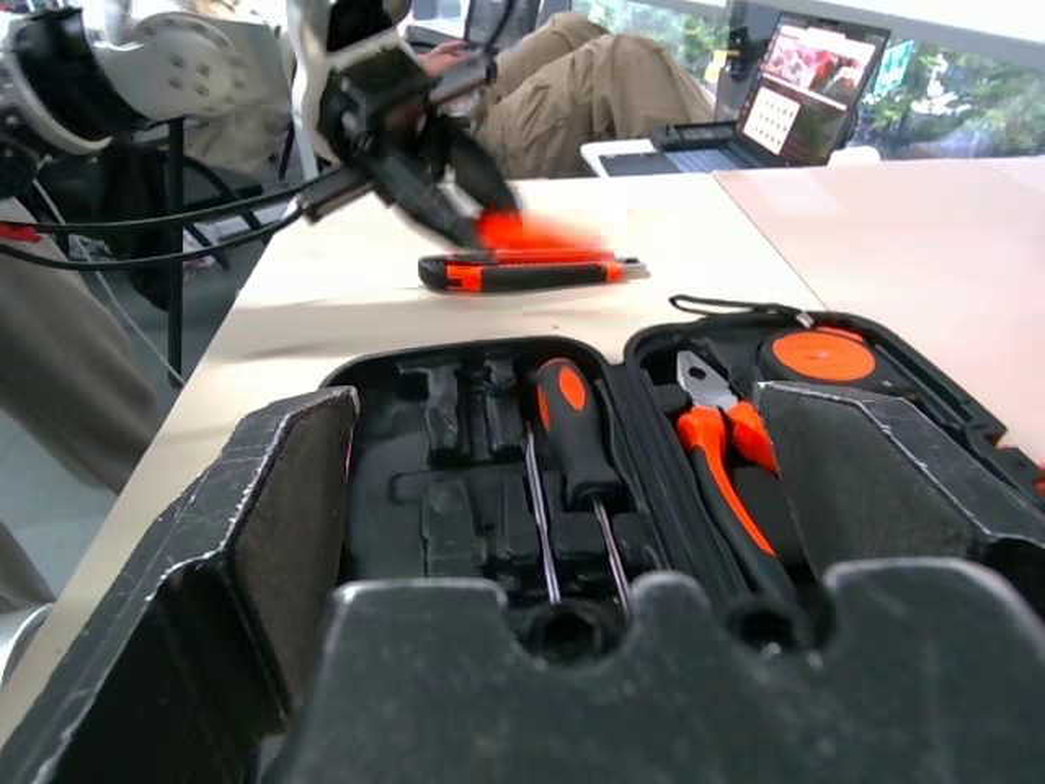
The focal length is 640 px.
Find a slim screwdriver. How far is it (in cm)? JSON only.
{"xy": [567, 404], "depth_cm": 29.1}
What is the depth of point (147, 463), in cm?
32.0
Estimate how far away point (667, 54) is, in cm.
120.6
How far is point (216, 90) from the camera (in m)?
0.31
